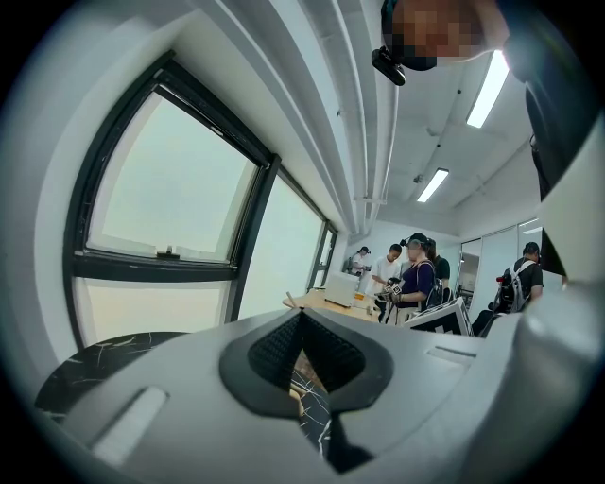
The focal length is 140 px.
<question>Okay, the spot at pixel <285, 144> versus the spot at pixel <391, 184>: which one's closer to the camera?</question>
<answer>the spot at pixel <285, 144></answer>
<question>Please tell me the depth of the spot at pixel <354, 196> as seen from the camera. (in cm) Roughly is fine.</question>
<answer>183cm</answer>
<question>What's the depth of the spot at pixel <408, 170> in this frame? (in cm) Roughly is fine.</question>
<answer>255cm</answer>
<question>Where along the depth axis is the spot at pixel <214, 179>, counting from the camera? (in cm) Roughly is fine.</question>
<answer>71cm</answer>
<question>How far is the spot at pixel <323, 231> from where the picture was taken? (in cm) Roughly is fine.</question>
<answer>256cm</answer>
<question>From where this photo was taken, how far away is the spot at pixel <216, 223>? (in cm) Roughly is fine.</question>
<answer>79cm</answer>
